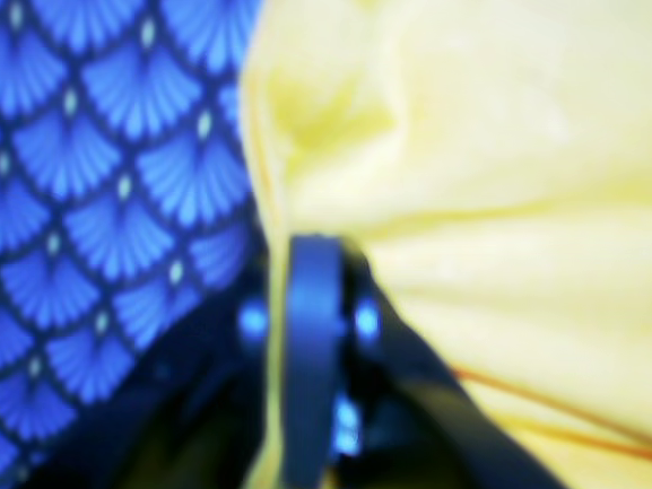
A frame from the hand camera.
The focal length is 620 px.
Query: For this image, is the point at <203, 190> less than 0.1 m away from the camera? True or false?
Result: false
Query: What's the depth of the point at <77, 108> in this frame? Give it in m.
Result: around 0.171 m
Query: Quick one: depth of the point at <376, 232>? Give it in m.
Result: around 0.133 m
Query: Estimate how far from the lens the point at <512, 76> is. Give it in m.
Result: around 0.139 m
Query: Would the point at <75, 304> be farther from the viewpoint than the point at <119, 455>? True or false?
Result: true
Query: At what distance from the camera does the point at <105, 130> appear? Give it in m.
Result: around 0.170 m
